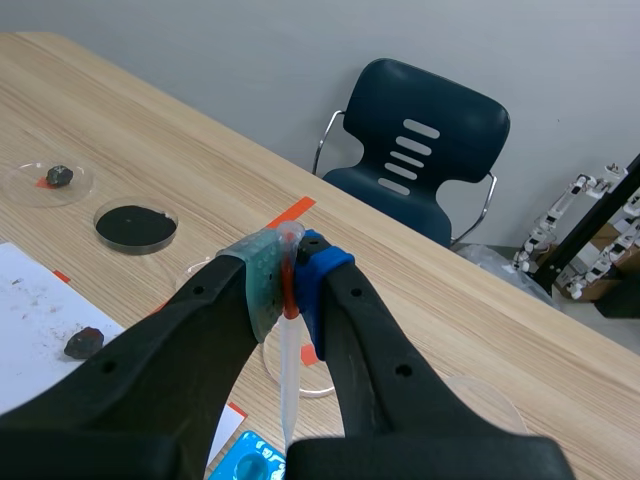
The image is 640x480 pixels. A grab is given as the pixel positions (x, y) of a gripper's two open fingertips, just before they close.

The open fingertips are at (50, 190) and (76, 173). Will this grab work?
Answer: Yes

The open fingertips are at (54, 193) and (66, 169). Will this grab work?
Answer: Yes

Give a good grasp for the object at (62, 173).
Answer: [[25, 177], [94, 179]]

